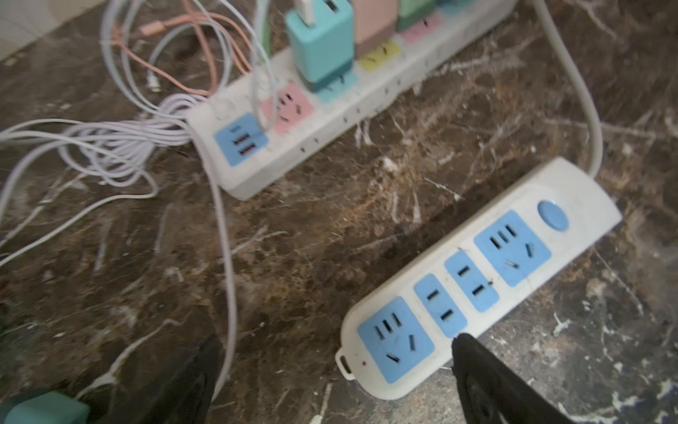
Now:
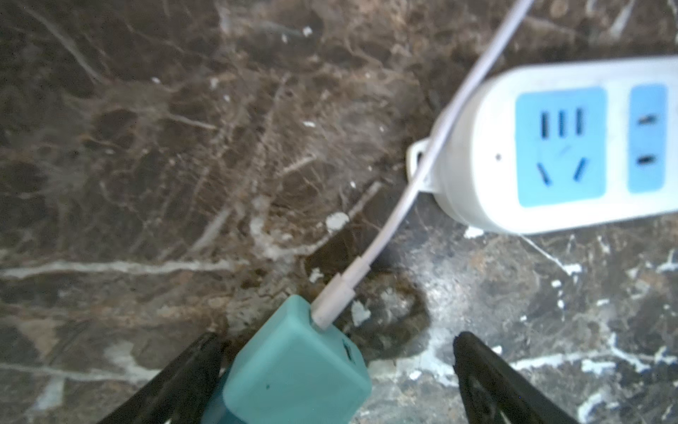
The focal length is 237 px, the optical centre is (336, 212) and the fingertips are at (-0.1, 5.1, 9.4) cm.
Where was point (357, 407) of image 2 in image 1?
out of view
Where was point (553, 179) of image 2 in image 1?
[400, 357]
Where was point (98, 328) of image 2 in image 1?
out of view
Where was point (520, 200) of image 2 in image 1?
[388, 381]
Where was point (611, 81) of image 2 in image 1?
[400, 290]
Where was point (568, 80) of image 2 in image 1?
[378, 304]
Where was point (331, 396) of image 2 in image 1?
out of view
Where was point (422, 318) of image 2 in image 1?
out of view
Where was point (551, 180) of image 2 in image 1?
[399, 358]
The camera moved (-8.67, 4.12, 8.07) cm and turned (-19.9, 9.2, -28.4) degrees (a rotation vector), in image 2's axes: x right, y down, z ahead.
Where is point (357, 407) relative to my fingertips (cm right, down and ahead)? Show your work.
In image 1: out of view, so can't triangulate
Depth ≈ 8.1 cm
Right of the camera ≈ 0.7 cm
Down from the camera ≈ 6.2 cm
Offset = (right, down, depth) - fingertips = (0.7, 6.2, 8.1) - (-0.1, 5.1, 9.4) = (0.8, 1.1, -1.3) cm
Would the fingertips close on that exact spot? yes
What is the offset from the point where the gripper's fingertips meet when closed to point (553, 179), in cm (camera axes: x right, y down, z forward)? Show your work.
In image 1: (400, 357)
Lens distortion: small
With the camera's turn undone = (400, 357) rotated by (19.9, -9.2, 28.4) degrees = (309, 264)
Disparity in x = 309 - 553 = -244 px
Pixels from centre = 309 - 336 = -27 px
Depth = (focal length × move right - pixels from centre × move ahead) / disparity = (237 × (-8.67) - (-27) × 8.07) / (-244) = (-2054.79 - (-217.89)) / (-244) = -1836.9 / (-244) = 7.5 cm
Right of the camera = (x - centre x) × depth / focal length = (553 - 336) × 7.5 / 237 = 6.9 cm
Down from the camera = (y - centre y) × depth / focal length = (179 - 212) × 7.5 / 237 = -1.0 cm
Offset = (right, down, depth) - fingertips = (6.9, -1.0, 7.5) - (-0.1, 5.1, 9.4) = (7.0, -6.1, -1.9) cm
Would the fingertips close on that exact spot? no
